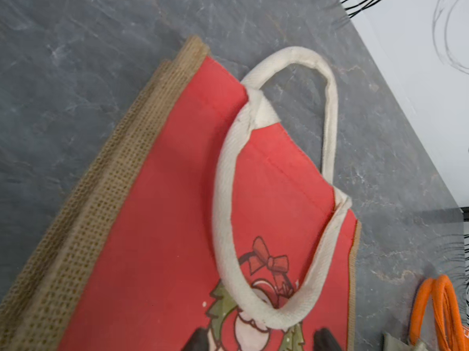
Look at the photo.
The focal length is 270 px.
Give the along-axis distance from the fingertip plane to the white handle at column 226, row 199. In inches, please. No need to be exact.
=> ~4 inches
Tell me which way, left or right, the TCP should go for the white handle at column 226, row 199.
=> left
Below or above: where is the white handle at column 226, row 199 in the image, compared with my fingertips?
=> above
